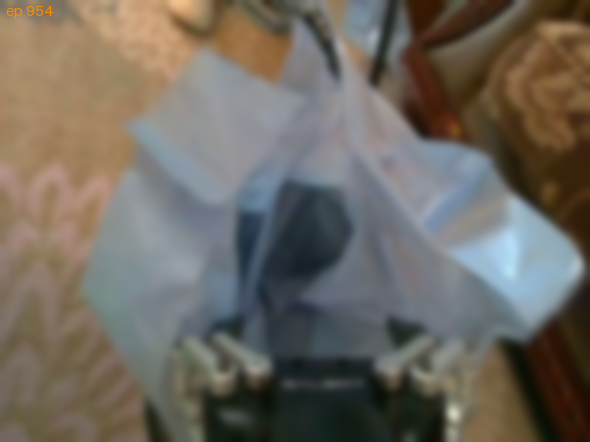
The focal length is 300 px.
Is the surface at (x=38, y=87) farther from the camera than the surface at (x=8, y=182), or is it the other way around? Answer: the surface at (x=38, y=87)
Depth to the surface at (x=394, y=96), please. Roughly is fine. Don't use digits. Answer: one hundred eleven centimetres
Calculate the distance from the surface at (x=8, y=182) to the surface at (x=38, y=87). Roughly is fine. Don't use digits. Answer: fourteen centimetres
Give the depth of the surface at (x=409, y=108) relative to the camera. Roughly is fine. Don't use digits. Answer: one hundred four centimetres
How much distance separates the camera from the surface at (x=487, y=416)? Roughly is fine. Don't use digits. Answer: sixty-seven centimetres
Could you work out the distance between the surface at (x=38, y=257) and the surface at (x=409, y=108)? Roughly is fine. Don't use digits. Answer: one hundred three centimetres
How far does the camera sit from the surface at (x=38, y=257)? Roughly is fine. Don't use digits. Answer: thirty-eight centimetres
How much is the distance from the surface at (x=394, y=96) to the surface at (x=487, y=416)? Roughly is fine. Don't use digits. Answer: eighty-one centimetres
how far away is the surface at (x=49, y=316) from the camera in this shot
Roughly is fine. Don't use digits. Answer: thirty-seven centimetres
